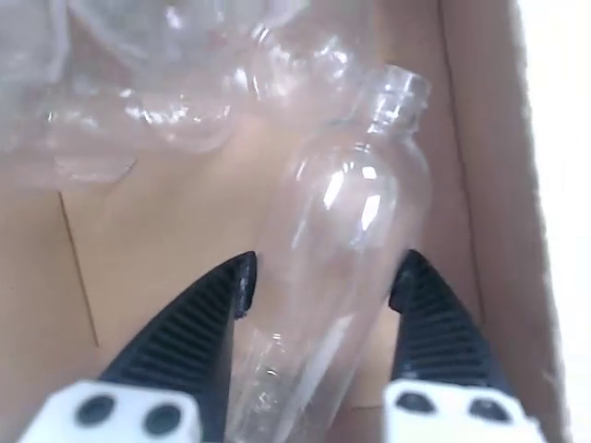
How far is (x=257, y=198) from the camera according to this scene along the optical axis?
168mm

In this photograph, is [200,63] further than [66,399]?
Yes

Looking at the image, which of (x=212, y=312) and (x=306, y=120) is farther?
(x=306, y=120)

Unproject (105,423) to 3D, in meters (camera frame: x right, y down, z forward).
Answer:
(-0.034, 0.035, 0.072)

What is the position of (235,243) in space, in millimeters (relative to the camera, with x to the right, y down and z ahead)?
(-28, 9, 172)

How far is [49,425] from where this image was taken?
0.229ft

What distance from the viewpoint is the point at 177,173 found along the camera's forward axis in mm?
172

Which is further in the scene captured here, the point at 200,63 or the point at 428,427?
the point at 200,63

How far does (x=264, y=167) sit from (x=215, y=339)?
0.083 metres

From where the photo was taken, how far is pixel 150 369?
0.289 feet

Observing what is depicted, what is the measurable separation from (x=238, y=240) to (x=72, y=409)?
10.3cm

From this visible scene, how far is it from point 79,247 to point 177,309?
10.0 cm

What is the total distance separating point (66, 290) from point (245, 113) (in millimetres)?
110

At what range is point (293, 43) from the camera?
151 mm

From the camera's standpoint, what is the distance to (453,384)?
8.5 cm

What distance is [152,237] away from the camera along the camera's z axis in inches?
6.99

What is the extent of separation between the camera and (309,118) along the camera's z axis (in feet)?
0.523
